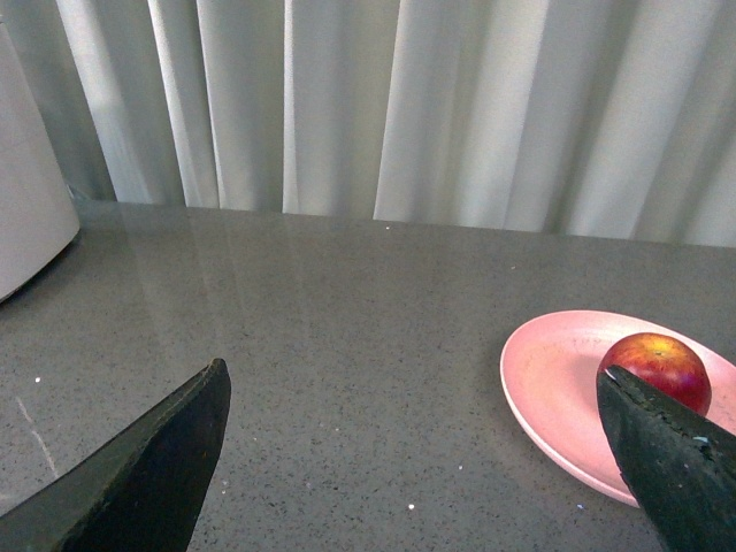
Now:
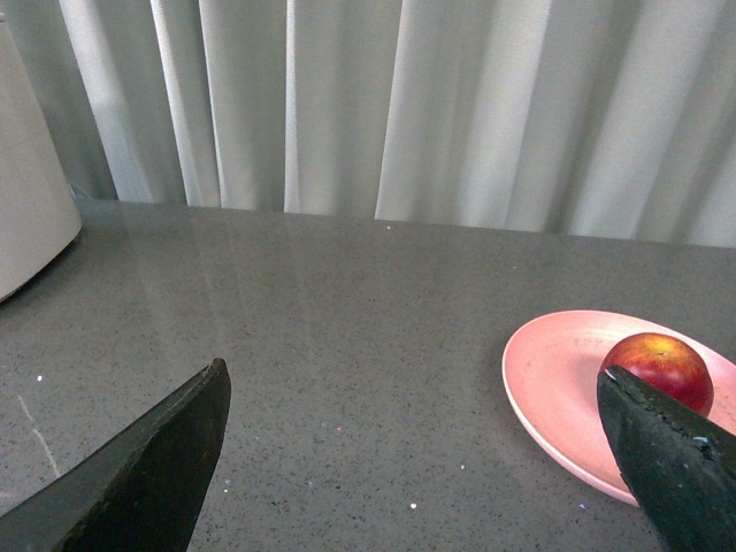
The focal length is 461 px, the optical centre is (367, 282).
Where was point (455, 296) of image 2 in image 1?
[454, 296]
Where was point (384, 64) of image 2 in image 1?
[382, 65]
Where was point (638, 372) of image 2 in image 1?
[637, 371]
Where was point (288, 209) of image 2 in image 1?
[286, 210]
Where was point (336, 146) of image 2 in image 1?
[334, 147]
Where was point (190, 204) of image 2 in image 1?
[188, 205]
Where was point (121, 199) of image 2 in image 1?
[119, 200]
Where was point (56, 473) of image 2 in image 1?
[54, 474]
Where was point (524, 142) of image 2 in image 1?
[523, 142]
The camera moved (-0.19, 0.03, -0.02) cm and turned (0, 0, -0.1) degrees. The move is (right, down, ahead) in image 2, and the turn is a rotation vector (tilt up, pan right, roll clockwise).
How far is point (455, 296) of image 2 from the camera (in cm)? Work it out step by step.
Same point in image 1: (454, 296)
Lens distortion: small
With the camera's turn undone = (454, 296) rotated by (0, 0, 0.1) degrees = (454, 296)
Parallax in x = 454 - 455 = -1 px, too small to triangulate
Estimated depth ≈ 55.9 cm
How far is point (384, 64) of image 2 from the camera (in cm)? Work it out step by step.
Same point in image 1: (382, 65)
Lens distortion: small
With the camera's turn undone = (382, 65) rotated by (0, 0, 0.1) degrees = (382, 65)
Parallax in x = 382 - 384 = -2 px, too small to triangulate
Estimated depth ≈ 63.6 cm
